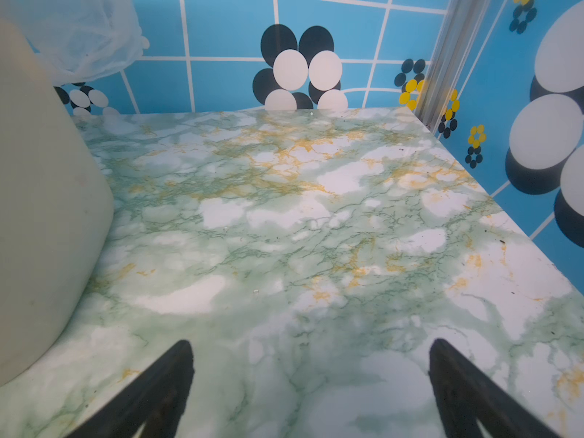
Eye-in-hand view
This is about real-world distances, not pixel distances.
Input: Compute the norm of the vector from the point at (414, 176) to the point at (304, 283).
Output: About 205 millimeters.
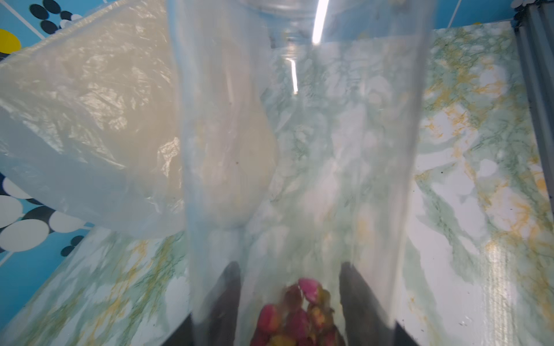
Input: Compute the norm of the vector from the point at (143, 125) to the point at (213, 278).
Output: About 236 millimeters.
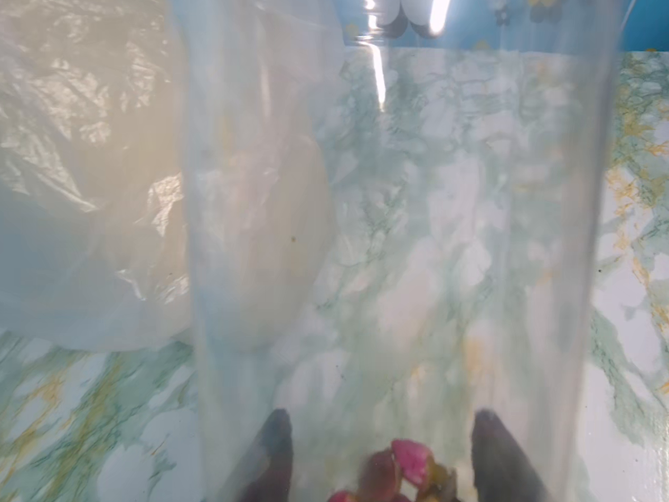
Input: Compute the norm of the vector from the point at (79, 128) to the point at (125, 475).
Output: About 268 millimeters.
